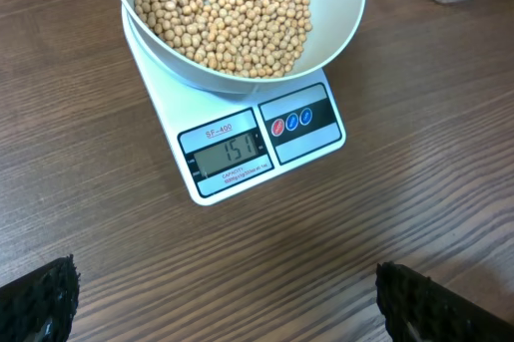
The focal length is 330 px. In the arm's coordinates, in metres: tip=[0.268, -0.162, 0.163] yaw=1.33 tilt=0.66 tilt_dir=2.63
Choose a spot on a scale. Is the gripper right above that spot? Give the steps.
Scale: pixel (245, 137)
Going straight down, the gripper lands at: (189, 242)
Error right in the image ~ 0.041 m
Error up in the image ~ 0.085 m
Image right, in the arm's axes = (cos(yaw), sin(yaw)) = (cos(1.33), sin(1.33)) = (0.238, 0.971)
Image up, in the arm's axes = (-sin(yaw), cos(yaw)) = (-0.971, 0.238)
Move = error right * image right + error up * image up = 0.041 * (0.238, 0.971) + 0.085 * (-0.971, 0.238) = (-0.073, 0.060) m
Goal = tip + move = (0.268, -0.162) + (-0.073, 0.060) = (0.195, -0.102) m
Length of the move = sqrt((-0.073)**2 + 0.060**2) = 0.094 m
Lined up (within 0.02 m)? 0.094 >= 0.02, so no
